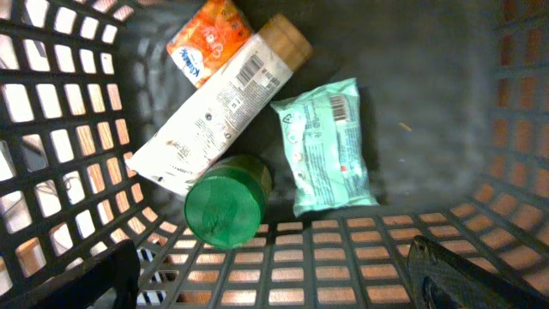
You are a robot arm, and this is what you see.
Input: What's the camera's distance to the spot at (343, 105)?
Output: 10.0in.
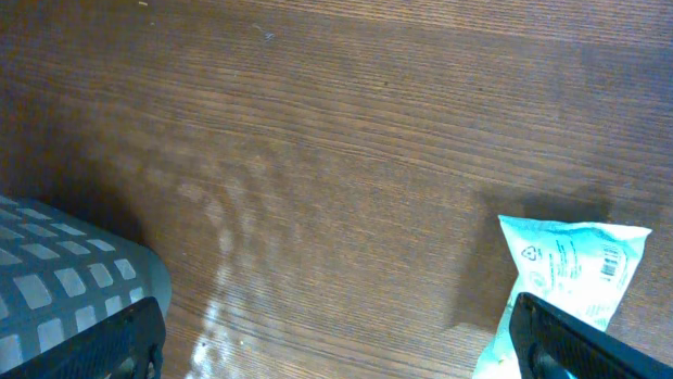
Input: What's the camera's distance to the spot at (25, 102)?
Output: 13.6in.
